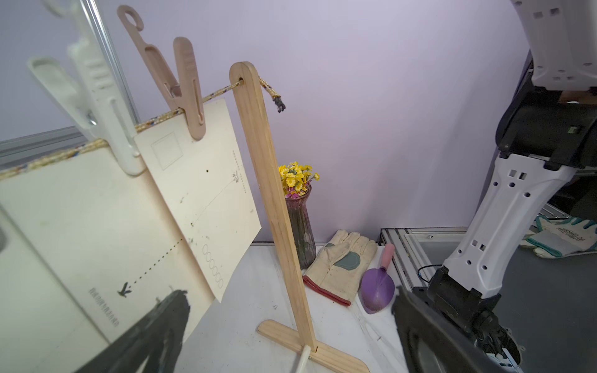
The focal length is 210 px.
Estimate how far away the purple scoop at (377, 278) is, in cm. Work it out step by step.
Actual size ≈ 6.9 cm
Edges: (361, 278), (391, 278)
Apparent size = 391 − 361 = 30 px
Distance = focal length × actual size ÷ apparent size = 210 × 6.9 ÷ 30 = 48.3 cm
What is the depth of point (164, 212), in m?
0.15
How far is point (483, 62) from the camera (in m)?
0.48
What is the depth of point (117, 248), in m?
0.13
